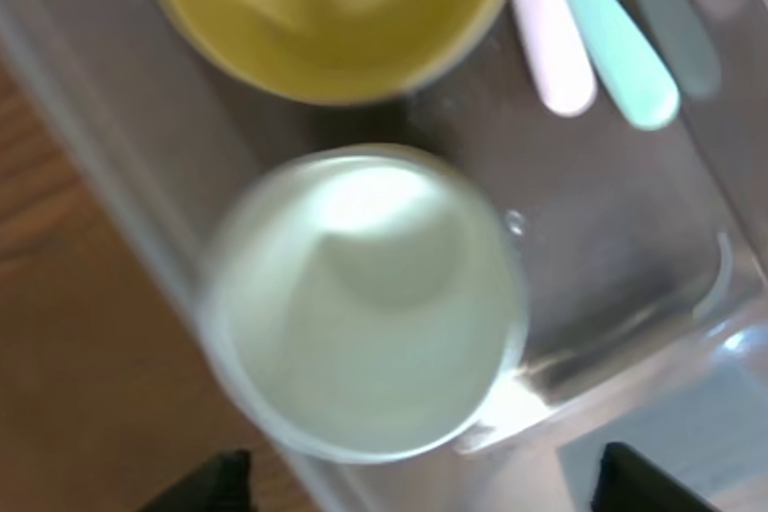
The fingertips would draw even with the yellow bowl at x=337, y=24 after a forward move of 6.8 inches.
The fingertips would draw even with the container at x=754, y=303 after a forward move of 5.8 inches.
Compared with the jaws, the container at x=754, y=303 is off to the right.
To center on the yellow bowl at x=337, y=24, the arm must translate left.
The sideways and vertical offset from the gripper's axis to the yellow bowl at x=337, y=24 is 1.1 inches left and 2.3 inches up.
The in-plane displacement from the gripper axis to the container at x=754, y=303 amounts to 5.9 inches right and 2.0 inches down.
